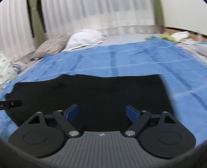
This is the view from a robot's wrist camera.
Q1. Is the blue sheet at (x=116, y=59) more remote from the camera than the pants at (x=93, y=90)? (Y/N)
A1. Y

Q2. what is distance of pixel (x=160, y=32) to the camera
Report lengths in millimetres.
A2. Its depth is about 1319 millimetres.

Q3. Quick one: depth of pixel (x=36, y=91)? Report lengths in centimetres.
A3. Approximately 29.5 centimetres.

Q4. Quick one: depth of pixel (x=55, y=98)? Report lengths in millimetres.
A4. Its depth is about 252 millimetres.

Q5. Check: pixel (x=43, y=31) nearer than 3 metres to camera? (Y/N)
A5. Y

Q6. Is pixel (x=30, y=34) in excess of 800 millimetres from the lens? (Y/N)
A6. Y

